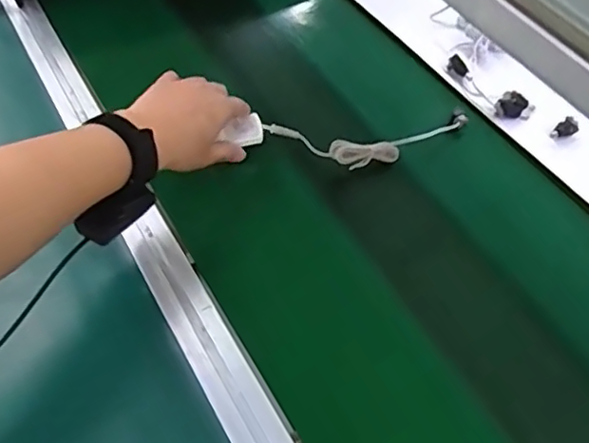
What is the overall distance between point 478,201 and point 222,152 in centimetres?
28.4

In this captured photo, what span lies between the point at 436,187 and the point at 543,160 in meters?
0.135

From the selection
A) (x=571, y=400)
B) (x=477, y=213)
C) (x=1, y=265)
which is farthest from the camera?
(x=477, y=213)

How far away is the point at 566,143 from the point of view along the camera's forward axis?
2.218 ft

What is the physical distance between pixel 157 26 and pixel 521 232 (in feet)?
1.915

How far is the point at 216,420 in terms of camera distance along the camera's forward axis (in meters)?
0.458

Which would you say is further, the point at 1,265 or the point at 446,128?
the point at 446,128

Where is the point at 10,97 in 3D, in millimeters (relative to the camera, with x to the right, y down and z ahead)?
(-331, -145, 695)

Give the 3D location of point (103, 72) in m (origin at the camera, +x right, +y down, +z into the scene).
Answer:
(-0.280, -0.217, 0.875)

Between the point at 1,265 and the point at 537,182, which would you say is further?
the point at 537,182

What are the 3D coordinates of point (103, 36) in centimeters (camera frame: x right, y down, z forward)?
(-26.9, -25.9, 84.1)

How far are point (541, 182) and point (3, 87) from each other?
62.6cm

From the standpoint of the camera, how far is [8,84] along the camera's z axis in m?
0.693

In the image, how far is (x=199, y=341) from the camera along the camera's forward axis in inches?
19.34

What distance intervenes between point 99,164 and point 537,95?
19.75 inches

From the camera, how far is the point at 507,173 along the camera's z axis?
680mm

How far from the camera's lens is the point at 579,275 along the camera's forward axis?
0.631 m

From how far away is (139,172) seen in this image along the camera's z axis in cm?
46.0

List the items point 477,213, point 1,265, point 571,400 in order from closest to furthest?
point 1,265 < point 571,400 < point 477,213

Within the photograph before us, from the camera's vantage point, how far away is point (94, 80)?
34.52 inches

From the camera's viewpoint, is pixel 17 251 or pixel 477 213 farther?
pixel 477 213

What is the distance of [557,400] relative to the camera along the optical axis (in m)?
0.486

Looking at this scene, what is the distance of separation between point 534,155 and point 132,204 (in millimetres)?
457
